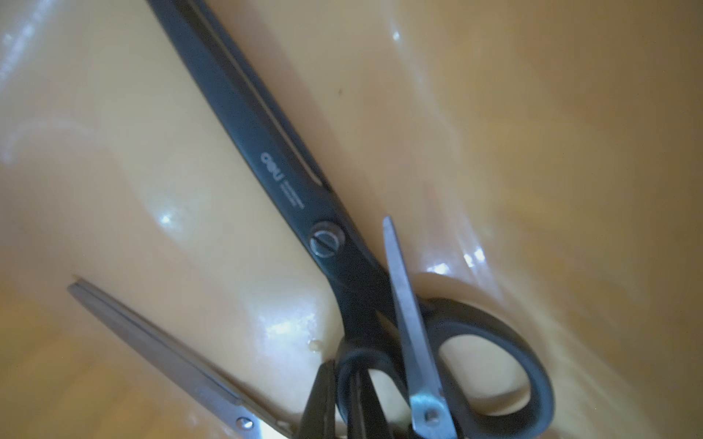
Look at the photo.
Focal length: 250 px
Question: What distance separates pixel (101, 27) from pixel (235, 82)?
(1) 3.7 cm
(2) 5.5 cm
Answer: (1)

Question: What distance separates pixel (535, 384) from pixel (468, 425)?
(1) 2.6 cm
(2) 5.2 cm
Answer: (1)

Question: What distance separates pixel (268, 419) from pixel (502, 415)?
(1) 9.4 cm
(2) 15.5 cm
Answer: (1)

